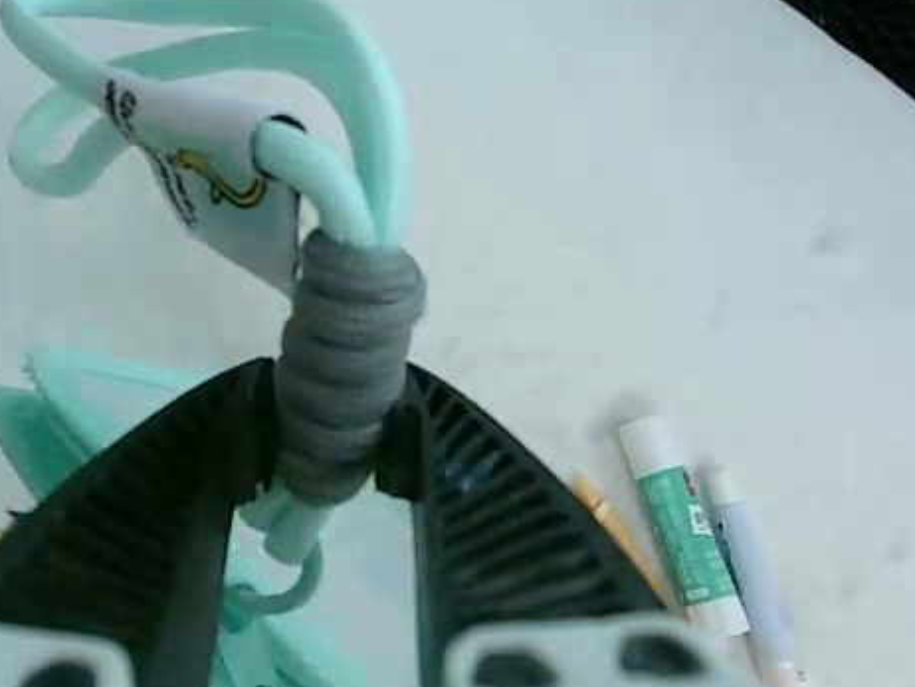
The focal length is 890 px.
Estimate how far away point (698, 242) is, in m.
0.41
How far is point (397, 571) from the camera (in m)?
0.34
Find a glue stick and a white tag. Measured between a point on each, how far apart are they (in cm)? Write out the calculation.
Glue stick: pixel (672, 497), depth ≈ 35.2 cm
White tag: pixel (191, 133), depth ≈ 12.1 cm
Offset across the image ≈ 18.7 cm
Depth offset = 35.2 − 12.1 = 23.1 cm
Straight-line distance = √(offset across the image² + depth offset²) = √(18.7² + 23.1²) = 29.7 cm
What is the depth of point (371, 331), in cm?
11.4
